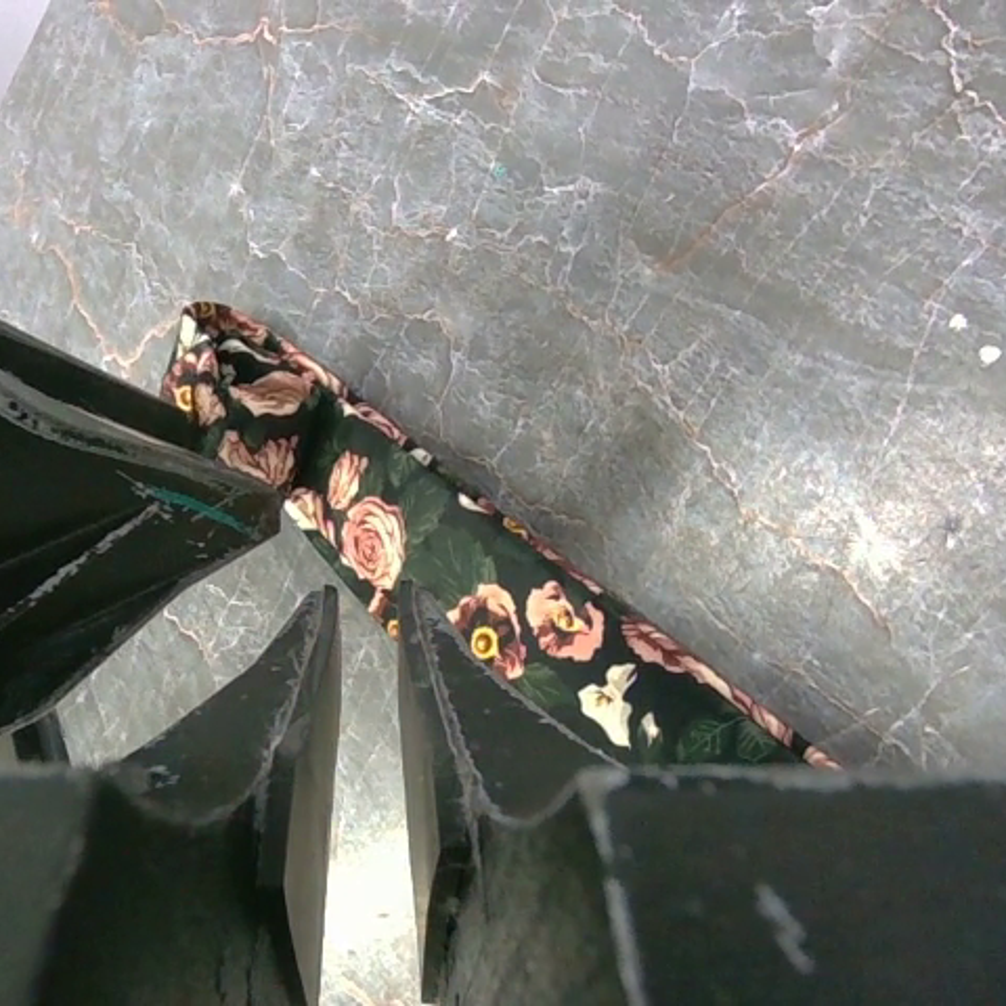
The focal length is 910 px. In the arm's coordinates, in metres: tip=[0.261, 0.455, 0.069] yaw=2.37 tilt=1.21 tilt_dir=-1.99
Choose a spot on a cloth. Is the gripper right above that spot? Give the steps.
Cloth: at (403, 525)
Going straight down, the gripper lands at: (527, 620)
Offset right in the picture ≈ -0.031 m
Offset up in the picture ≈ 0.023 m
Picture right, in the arm's axes = (cos(yaw), sin(yaw)) = (cos(2.37), sin(2.37)) = (-0.717, 0.697)
Picture up, in the arm's axes = (-sin(yaw), cos(yaw)) = (-0.697, -0.717)
Move = offset right × picture right + offset up × picture up = -0.031 × (-0.717, 0.697) + 0.023 × (-0.697, -0.717) = (0.006, -0.038) m
New position = tip + move = (0.261, 0.455) + (0.006, -0.038) = (0.267, 0.417) m
Length of the move = √(0.006² + (-0.038)²) = 0.038 m
Lined up (within 0.02 m)? 0.038 ≥ 0.02, so no
